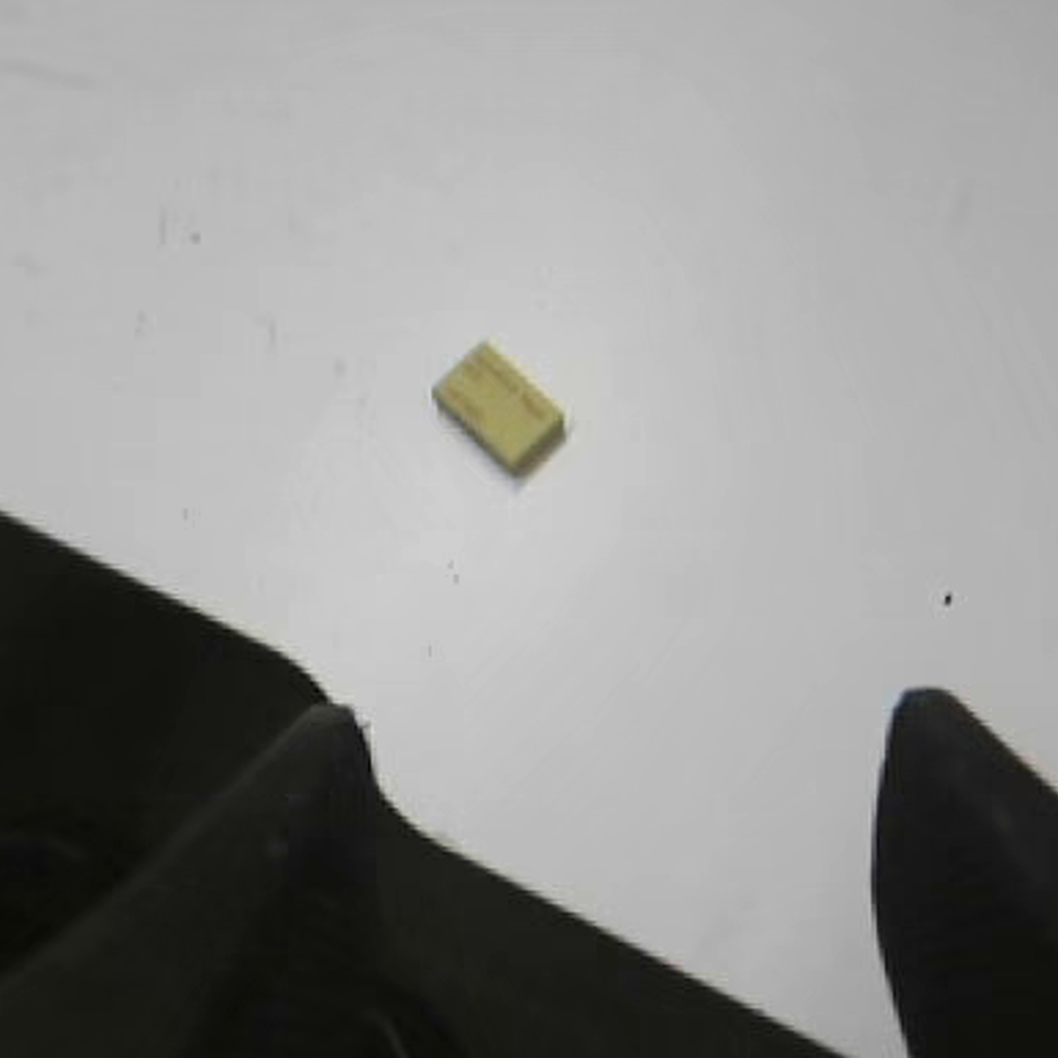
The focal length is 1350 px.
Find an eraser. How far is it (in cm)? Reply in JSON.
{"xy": [498, 408], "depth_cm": 36.8}
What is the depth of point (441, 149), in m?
0.406
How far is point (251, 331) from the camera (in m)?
0.387
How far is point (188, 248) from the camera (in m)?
0.395
